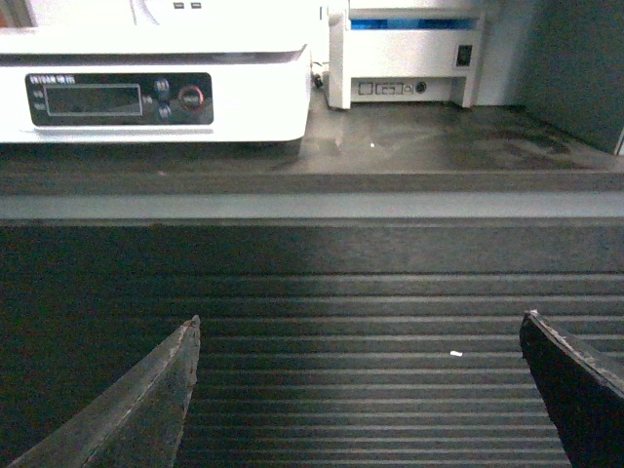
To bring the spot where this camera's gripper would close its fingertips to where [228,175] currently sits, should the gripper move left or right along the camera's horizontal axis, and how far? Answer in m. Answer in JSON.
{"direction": "left", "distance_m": 0.075}

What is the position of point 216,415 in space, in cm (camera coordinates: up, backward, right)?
(-18.4, -41.4, -10.8)

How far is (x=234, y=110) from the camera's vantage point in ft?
0.935

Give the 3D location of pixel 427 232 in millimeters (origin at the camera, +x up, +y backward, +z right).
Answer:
(8, -316, 87)

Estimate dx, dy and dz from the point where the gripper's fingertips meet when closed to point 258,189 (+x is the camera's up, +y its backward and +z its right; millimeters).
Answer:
(62, -192, -54)

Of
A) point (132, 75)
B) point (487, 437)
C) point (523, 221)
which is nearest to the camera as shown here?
point (132, 75)

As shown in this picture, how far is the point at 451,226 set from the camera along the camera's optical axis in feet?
1.032

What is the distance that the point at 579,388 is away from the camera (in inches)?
3.10

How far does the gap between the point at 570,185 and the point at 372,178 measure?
0.488 feet

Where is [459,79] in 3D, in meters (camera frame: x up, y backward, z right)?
(0.186, -0.449, 0.161)

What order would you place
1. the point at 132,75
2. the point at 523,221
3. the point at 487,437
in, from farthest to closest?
the point at 487,437 → the point at 523,221 → the point at 132,75

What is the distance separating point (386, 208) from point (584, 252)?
0.171 m

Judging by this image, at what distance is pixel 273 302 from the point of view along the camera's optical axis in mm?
336

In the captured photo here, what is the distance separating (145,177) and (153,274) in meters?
0.083

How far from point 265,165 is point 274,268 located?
8.3 centimetres

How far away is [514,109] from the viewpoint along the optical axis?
0.453m

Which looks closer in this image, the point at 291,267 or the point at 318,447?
the point at 291,267

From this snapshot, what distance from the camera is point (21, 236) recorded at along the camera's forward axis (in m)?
0.308

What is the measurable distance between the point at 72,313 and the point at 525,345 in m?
0.366

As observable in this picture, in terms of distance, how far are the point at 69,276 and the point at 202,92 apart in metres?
0.190

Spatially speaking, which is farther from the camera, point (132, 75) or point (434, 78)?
point (434, 78)

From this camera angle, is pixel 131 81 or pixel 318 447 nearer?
pixel 131 81

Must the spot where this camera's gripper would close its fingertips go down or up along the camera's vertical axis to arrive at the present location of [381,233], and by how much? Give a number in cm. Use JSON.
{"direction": "up", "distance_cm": 3.0}

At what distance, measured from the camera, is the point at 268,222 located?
30.5 centimetres

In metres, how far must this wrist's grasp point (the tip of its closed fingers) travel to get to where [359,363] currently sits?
0.295

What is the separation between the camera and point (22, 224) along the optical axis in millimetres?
304

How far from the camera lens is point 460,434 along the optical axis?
43.1cm
